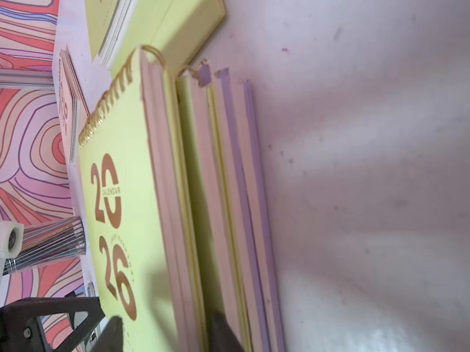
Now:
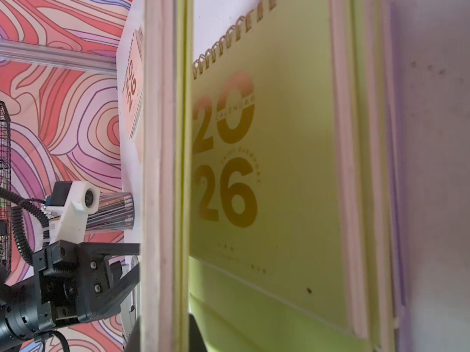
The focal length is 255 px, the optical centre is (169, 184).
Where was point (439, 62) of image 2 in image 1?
[287, 150]
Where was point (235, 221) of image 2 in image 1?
[126, 309]
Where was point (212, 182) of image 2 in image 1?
[109, 258]
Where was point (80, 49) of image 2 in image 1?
[11, 66]
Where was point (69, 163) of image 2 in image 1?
[13, 190]
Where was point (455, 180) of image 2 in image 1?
[309, 269]
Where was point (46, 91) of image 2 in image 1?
out of view
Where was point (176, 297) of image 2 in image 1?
moved
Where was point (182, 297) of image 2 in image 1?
moved
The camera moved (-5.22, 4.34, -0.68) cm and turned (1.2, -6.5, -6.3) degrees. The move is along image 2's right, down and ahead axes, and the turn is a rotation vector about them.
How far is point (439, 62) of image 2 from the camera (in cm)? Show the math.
In image 1: (287, 150)
Lens distortion: small, but non-square pixels can throw off triangulation
Depth by eye ≈ 10.8 cm
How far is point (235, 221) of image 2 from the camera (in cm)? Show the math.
In image 1: (126, 309)
Lens distortion: small, but non-square pixels can throw off triangulation
Depth by eye ≈ 14.7 cm
